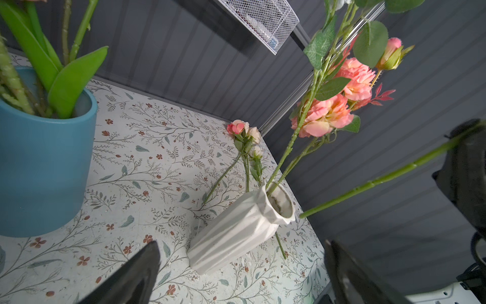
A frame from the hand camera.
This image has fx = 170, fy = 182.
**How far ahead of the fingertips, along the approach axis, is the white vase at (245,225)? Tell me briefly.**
5.0 inches in the pointing direction.

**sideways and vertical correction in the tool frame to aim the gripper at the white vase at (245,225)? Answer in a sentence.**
The gripper should go 0.2 inches to the right and 4.9 inches down.

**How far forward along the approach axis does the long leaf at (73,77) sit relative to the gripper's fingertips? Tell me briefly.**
4.5 inches more.

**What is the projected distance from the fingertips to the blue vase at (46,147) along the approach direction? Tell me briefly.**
About 3.5 inches.

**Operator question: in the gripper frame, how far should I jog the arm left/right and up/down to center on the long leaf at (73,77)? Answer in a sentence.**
In the gripper frame, pointing the fingers straight at the long leaf at (73,77) calls for a shift of 6.3 inches to the left and 2.9 inches up.

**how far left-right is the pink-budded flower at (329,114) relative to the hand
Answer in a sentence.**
It's 4.5 inches to the right.

